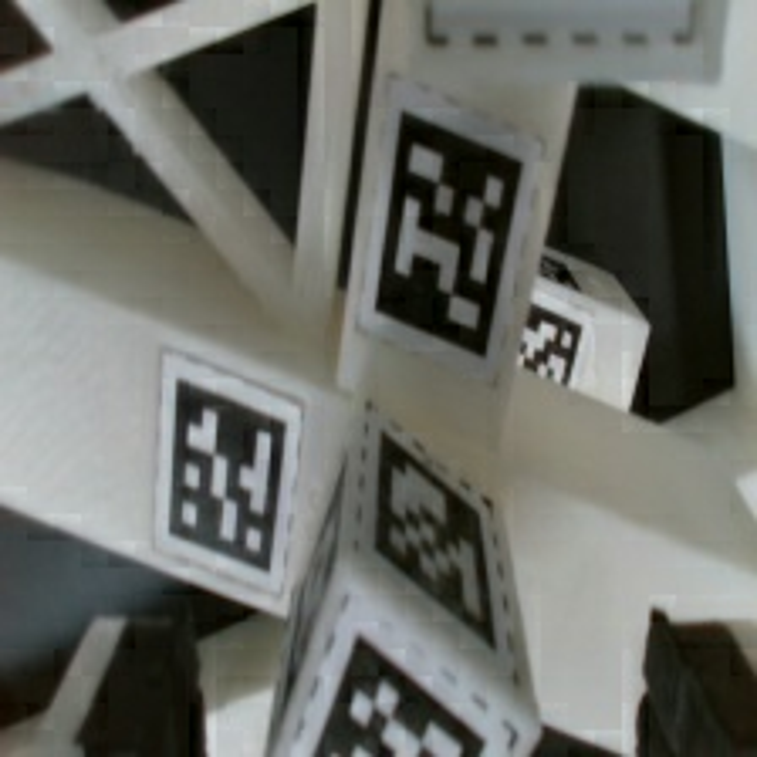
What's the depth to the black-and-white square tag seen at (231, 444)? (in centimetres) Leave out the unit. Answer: 9.8
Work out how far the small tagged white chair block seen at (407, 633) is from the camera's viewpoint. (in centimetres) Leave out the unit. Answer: 6.9
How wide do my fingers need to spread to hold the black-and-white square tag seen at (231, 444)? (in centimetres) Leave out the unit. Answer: 2.6
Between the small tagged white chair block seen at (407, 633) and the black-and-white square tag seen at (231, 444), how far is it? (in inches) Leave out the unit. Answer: 1.7
